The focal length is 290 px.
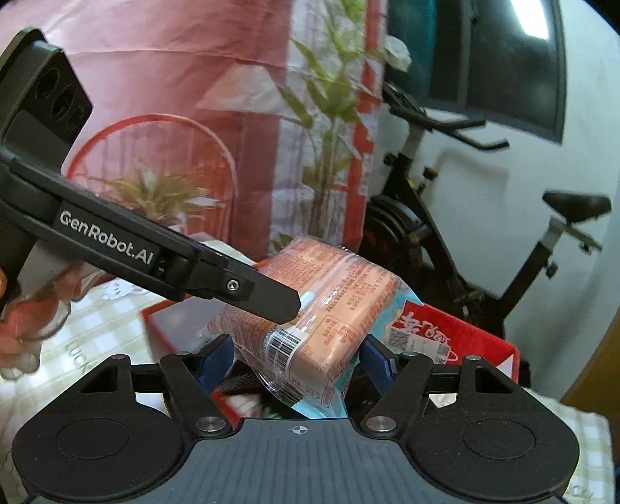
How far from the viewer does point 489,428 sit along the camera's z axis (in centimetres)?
4.7

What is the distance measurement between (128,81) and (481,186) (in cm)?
123.1

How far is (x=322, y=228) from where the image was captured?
36.63 inches

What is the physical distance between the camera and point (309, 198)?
84.8cm

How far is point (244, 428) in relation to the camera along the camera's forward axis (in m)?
0.056

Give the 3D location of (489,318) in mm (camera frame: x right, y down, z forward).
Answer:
(652, 161, 817)

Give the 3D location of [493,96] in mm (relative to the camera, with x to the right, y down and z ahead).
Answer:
(885, -785, 896)

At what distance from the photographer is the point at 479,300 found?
681 millimetres

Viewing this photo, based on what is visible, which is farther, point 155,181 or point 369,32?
point 369,32

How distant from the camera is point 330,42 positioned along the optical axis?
24.70 inches

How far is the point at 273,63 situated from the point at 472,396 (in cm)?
75.3

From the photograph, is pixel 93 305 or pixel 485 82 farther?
pixel 485 82

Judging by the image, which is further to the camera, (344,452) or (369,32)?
(369,32)

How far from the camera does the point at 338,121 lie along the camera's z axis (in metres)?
0.778

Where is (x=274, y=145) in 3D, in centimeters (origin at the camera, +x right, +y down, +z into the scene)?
(-5.8, -32.2, 69.3)

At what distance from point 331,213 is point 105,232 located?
2.912 feet

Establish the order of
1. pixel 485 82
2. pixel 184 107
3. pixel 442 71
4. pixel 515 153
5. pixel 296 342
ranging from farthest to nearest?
pixel 442 71 → pixel 485 82 → pixel 515 153 → pixel 184 107 → pixel 296 342

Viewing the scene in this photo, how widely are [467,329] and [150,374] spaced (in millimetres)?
298

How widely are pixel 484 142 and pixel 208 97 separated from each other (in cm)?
104.7

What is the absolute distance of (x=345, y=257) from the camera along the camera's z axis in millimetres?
166

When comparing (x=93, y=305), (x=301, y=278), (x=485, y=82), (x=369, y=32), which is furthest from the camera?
(x=485, y=82)

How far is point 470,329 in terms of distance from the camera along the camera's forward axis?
0.266 m

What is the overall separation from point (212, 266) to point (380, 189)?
3.621ft
